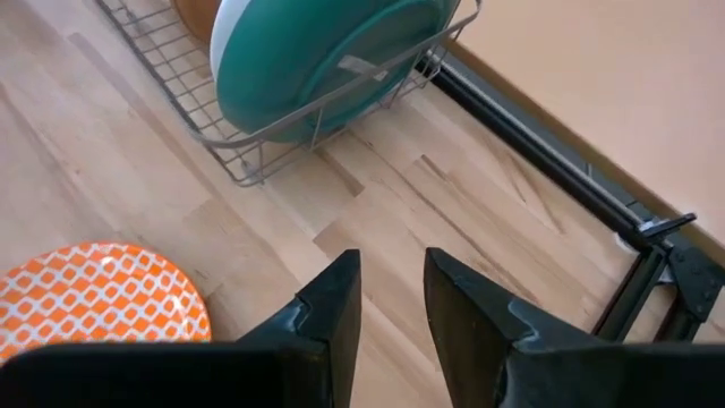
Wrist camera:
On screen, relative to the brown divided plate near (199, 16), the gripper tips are lower.
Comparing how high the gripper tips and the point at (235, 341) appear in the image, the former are higher.
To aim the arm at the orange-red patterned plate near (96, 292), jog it 0.257 m to the left and 0.141 m down.
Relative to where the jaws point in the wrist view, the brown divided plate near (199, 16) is 0.107 m up.
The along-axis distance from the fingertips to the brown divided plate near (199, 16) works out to 0.345 m.
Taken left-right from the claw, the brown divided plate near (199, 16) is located 0.188 m to the left.
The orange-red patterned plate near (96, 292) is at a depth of 0.337 m.
